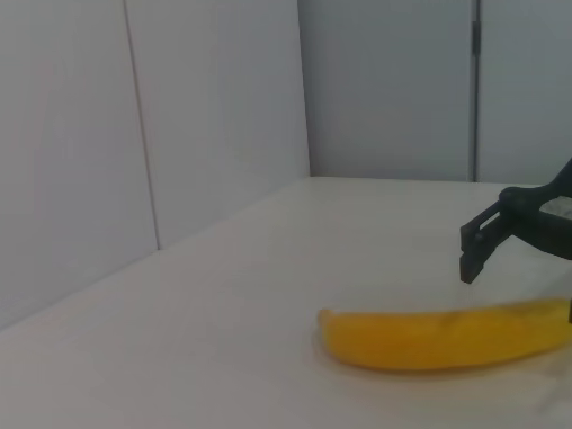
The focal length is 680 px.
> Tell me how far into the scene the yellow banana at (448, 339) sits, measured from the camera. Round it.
Approx. 17 inches.
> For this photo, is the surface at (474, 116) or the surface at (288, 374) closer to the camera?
The surface at (288, 374).
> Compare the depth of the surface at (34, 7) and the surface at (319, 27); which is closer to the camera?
The surface at (34, 7).
